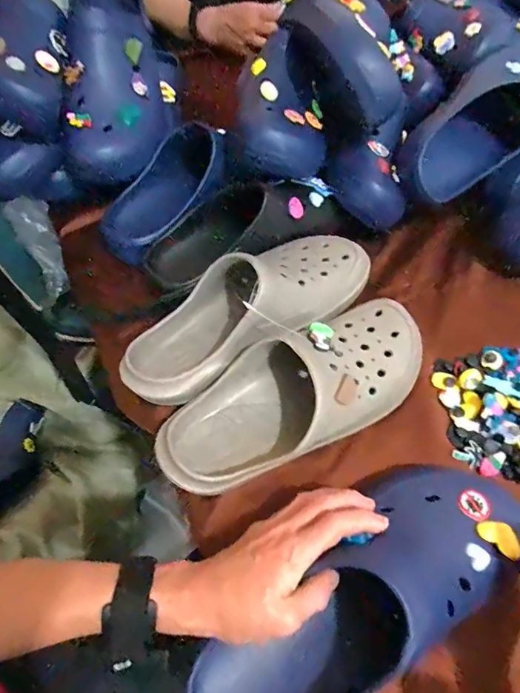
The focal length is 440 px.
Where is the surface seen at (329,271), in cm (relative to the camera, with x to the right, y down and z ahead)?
(7.6, -8.2, 48.5)

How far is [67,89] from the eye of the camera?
0.521 m

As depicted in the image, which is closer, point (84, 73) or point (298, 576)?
point (298, 576)

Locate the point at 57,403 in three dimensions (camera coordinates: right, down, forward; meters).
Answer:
(-0.526, 0.149, 1.149)

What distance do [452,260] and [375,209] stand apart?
0.395ft

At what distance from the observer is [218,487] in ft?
1.274

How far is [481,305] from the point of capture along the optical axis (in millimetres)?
569

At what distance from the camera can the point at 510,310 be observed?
1.842ft

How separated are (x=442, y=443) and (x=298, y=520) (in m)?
0.190

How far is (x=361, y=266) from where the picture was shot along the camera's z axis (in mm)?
499

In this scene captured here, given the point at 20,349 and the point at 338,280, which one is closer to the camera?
the point at 338,280

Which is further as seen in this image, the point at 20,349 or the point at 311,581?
the point at 20,349

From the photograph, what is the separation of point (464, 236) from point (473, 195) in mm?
50

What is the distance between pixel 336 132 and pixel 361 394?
0.337 meters

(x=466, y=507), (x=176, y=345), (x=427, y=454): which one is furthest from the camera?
(x=176, y=345)

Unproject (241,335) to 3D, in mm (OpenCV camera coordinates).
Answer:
(-18, -10, 432)

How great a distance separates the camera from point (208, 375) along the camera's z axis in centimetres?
43.0

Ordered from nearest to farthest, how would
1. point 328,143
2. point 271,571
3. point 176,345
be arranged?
1. point 271,571
2. point 176,345
3. point 328,143

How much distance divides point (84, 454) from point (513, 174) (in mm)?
873

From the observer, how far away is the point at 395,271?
0.577 metres

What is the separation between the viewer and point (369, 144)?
0.537 metres

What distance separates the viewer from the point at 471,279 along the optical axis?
57.4cm

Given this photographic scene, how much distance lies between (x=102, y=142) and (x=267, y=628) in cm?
55.2
